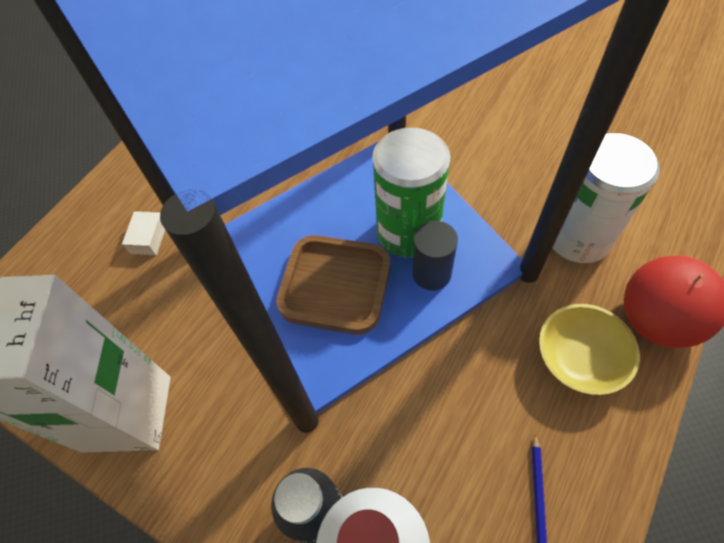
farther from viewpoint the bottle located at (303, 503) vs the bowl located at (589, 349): the bowl
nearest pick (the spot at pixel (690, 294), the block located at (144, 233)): the spot at pixel (690, 294)
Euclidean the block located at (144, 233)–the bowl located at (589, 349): 46.0 cm
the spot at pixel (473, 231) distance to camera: 56.0 cm
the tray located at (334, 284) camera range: 53.5 cm
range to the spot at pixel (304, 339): 51.1 cm
